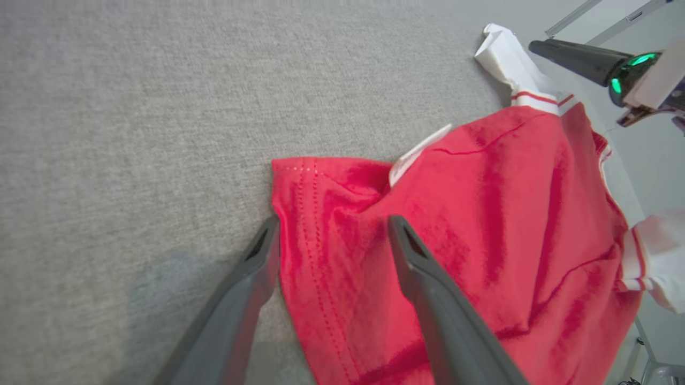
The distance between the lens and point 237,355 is 6 cm.
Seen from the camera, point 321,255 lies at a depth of 11 cm.
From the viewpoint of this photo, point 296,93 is 14 cm away.
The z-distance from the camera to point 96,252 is 8 cm.
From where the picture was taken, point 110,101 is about 10 cm away.
